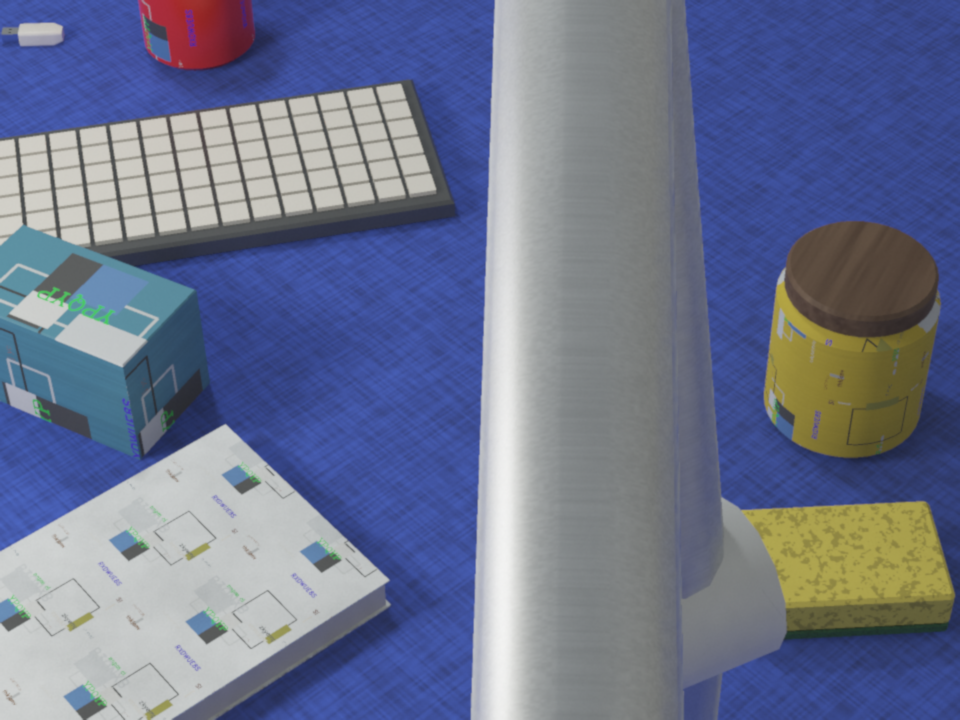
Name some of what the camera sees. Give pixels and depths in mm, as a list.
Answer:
- jar [852, 339]: 1035 mm
- box [96, 342]: 1065 mm

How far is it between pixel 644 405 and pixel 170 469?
0.605 metres

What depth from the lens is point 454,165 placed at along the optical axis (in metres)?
1.282

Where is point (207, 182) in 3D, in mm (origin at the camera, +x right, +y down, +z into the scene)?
(-166, -108, 1246)

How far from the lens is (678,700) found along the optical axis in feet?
1.568

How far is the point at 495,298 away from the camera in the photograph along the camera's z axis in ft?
1.724

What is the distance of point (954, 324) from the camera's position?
46.10 inches

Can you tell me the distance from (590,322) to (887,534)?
55.2 centimetres

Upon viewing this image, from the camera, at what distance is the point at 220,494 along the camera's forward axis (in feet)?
3.464

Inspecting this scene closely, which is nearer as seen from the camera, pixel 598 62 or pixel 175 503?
pixel 598 62

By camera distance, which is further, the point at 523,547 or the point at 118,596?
the point at 118,596

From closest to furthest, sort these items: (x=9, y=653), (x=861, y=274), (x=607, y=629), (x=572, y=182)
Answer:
(x=607, y=629) → (x=572, y=182) → (x=9, y=653) → (x=861, y=274)

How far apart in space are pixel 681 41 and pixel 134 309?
49.1 cm

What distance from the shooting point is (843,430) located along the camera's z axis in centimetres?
107.5

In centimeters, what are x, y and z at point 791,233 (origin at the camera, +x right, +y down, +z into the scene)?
(18.8, -7.6, 123.0)

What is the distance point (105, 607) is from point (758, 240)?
0.459 m

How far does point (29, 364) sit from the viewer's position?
3.594 ft

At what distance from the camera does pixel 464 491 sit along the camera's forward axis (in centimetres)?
108.2
